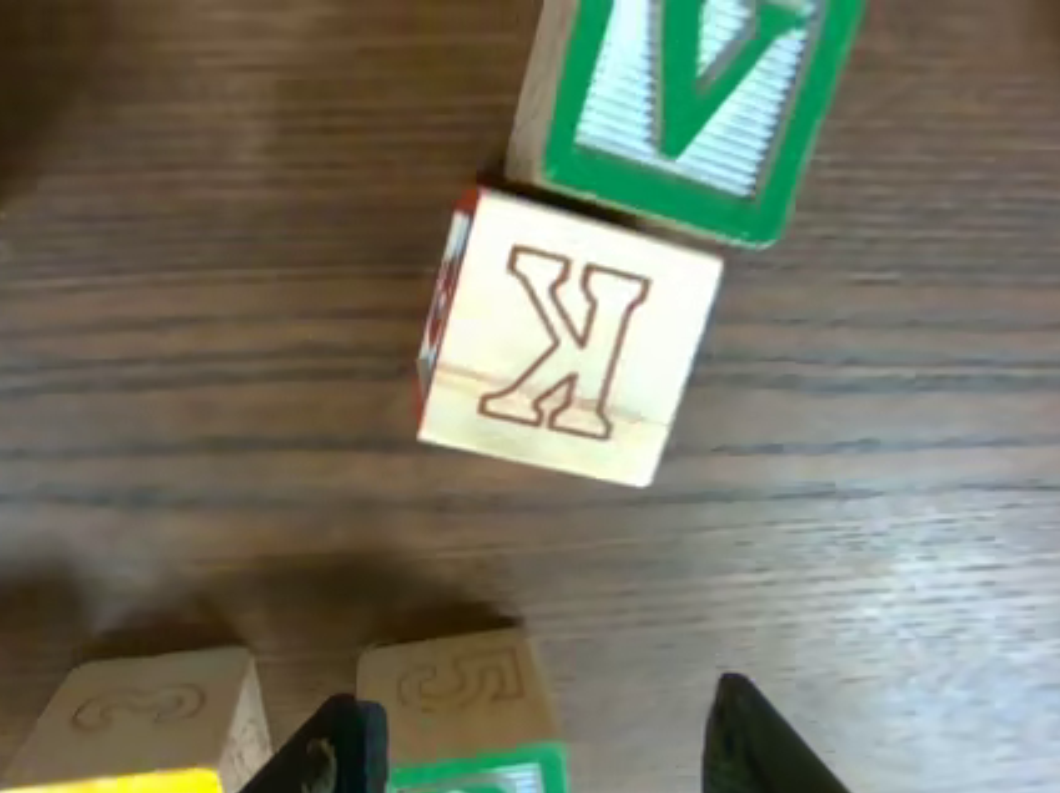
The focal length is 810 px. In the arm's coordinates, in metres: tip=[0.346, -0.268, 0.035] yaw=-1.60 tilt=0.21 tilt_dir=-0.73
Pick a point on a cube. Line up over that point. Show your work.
Cube: at (148, 746)
Going straight down, the gripper lands at: (476, 572)
Offset right in the picture ≈ -0.049 m
Offset up in the picture ≈ -0.013 m
Picture right, in the arm's axes = (cos(yaw), sin(yaw)) = (cos(-1.60), sin(-1.60)) = (-0.029, -1.000)
Picture up, in the arm's axes = (-sin(yaw), cos(yaw)) = (1.000, -0.029)
Move = offset right × picture right + offset up × picture up = -0.049 × (-0.029, -1.000) + (-0.013) × (1.000, -0.029) = (-0.012, 0.049) m
Target = tip + move = (0.346, -0.268) + (-0.012, 0.049) = (0.334, -0.219) m
Distance to move = √((-0.012)² + 0.049²) = 0.050 m
Lined up before the move (within 0.02 m)? 0.050 ≥ 0.02, so no
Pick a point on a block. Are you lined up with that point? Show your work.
Block: at (574, 300)
Going straight down, the gripper lands at: (476, 572)
Offset right in the picture ≈ 0.009 m
Offset up in the picture ≈ 0.049 m
Picture right, in the arm's axes = (cos(yaw), sin(yaw)) = (cos(-1.60), sin(-1.60)) = (-0.029, -1.000)
Picture up, in the arm's axes = (-sin(yaw), cos(yaw)) = (1.000, -0.029)
Move = offset right × picture right + offset up × picture up = 0.009 × (-0.029, -1.000) + 0.049 × (1.000, -0.029) = (0.049, -0.010) m
Target = tip + move = (0.346, -0.268) + (0.049, -0.010) = (0.395, -0.278) m
Distance to move = √(0.049² + (-0.010)²) = 0.050 m
Lined up (within 0.02 m)? 0.050 ≥ 0.02, so no
